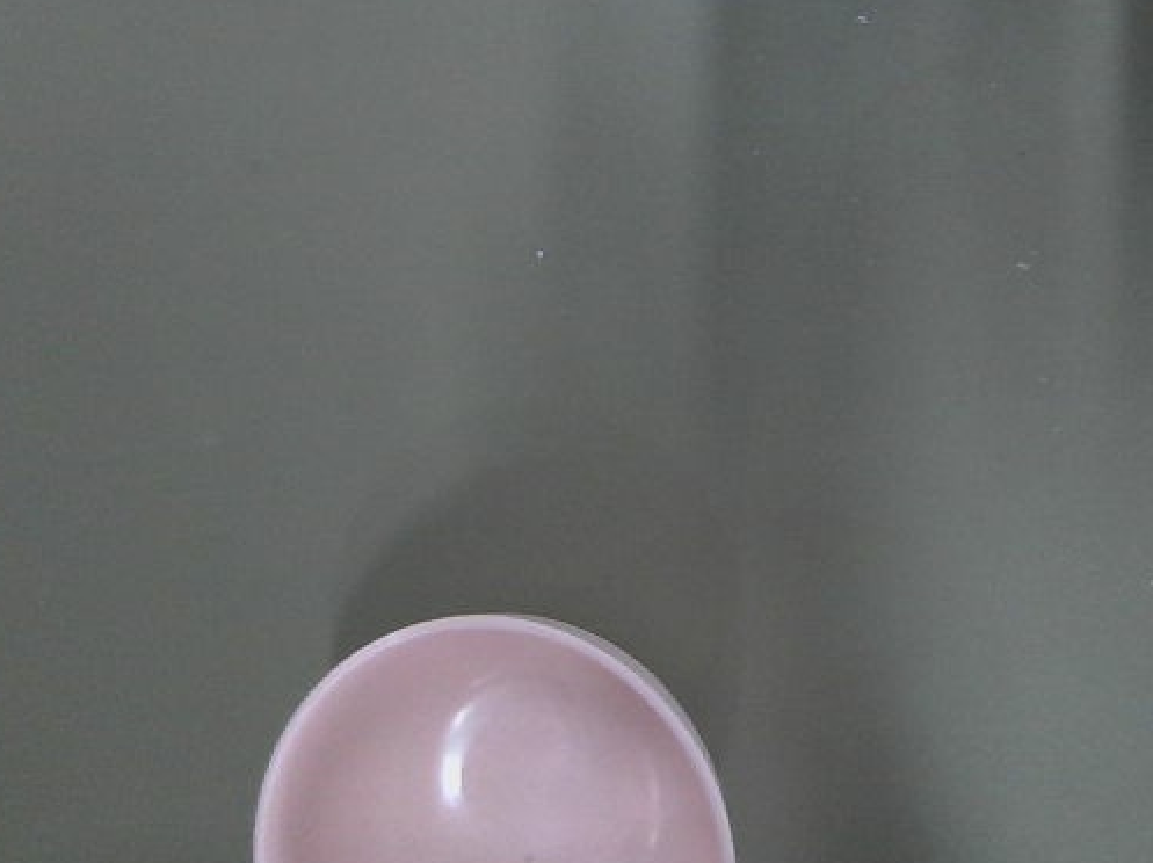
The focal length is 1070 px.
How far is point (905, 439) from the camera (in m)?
0.328
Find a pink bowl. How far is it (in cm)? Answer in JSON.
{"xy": [474, 745], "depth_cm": 33.1}
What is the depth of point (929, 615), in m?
0.326
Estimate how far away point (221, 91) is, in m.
0.363
